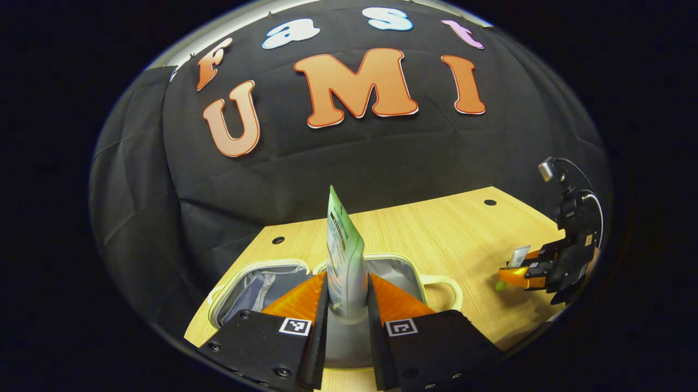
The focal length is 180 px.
**Which is nearest the camera out of point (390, 191) and point (366, 90)?
A. point (390, 191)
B. point (366, 90)**
B.

**How far from the camera would you say point (431, 170) is?
A. 13.3 centimetres
B. 24.3 centimetres**
B.

**Estimate how far from the lens point (405, 167) is.
A. 42.0 centimetres
B. 130.0 centimetres
C. 23.9 centimetres
D. 73.9 centimetres**
C.

**camera to point (463, 191) distance pls
A. 27.1 centimetres
B. 16.4 centimetres**
A.

**Now find how far point (405, 167) is from point (359, 223).
A. 25.5 centimetres
B. 11.6 centimetres**
B.

**Tell me if point (268, 115) is beyond 10 centimetres from the camera.
A. No
B. Yes**
B.

**From this vantage point, how far off is point (359, 223)?
A. 37.0 centimetres
B. 25.7 centimetres**
B.

